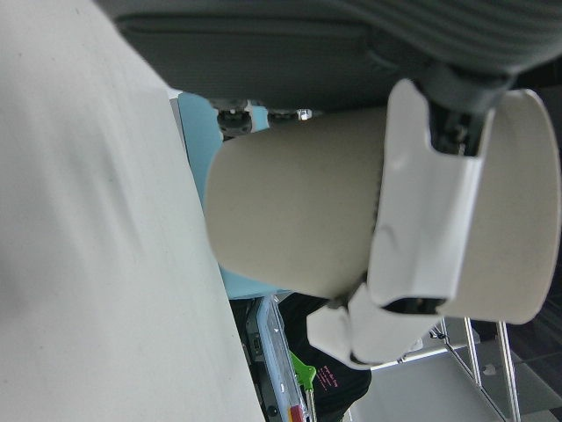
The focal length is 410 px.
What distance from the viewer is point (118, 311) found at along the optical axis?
250 mm

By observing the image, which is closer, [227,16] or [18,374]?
[227,16]

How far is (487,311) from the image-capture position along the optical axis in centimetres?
9.7

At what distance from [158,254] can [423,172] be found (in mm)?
289

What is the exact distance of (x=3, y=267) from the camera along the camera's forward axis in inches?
6.61

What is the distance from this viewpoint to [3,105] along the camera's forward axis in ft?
0.63

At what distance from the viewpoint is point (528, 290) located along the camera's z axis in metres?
0.09

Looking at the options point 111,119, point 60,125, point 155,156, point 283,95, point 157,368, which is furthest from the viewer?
point 155,156

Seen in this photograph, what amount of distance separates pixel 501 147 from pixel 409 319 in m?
0.04

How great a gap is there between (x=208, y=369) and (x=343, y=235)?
324 mm

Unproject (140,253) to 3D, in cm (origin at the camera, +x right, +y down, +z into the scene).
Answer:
(-10.5, 3.3, 30.0)

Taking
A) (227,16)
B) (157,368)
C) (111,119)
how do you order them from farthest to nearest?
(111,119)
(157,368)
(227,16)

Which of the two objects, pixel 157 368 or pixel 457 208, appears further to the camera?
pixel 157 368

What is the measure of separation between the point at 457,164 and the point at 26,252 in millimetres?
185

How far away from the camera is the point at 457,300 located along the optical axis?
9.7 centimetres

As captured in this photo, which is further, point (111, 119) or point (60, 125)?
point (111, 119)

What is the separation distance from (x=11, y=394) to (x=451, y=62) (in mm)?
186

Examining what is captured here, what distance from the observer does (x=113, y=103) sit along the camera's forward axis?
12.50 inches

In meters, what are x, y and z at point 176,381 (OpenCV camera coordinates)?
(-0.080, 0.130, 0.306)

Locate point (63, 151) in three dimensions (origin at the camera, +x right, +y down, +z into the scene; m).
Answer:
(-0.126, -0.033, 0.233)

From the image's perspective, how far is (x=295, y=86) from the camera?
9.1cm

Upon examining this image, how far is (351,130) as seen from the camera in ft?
0.35

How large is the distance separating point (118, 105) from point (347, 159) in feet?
0.91
